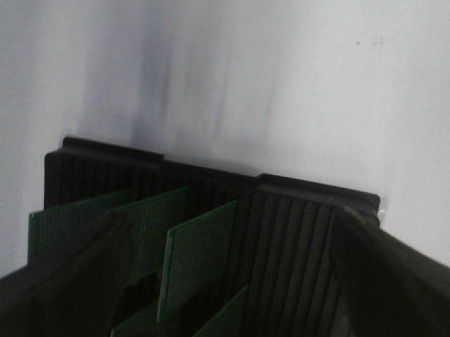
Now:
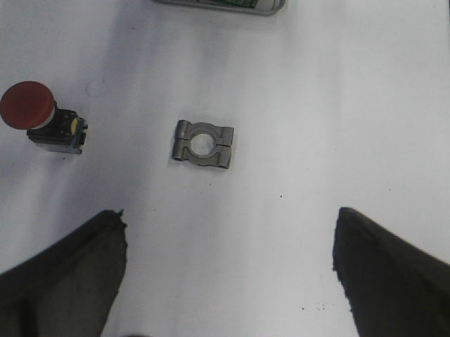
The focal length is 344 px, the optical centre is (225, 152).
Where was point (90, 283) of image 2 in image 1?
on the gripper
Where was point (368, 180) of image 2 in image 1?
out of view
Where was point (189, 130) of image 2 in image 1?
out of view
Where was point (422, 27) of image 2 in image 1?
out of view
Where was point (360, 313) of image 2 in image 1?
on the gripper
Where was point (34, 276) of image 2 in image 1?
on the gripper
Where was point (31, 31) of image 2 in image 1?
out of view
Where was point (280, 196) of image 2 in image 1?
out of view
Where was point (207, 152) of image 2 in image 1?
out of view
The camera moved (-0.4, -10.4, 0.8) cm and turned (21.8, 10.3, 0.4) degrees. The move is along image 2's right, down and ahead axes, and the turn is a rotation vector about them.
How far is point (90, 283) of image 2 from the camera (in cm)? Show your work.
In image 1: it moves with the camera, so can't triangulate
Depth by eye ≈ 8.6 cm
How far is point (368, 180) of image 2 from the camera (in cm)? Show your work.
In image 1: out of view, so can't triangulate
Depth by eye ≈ 31.7 cm
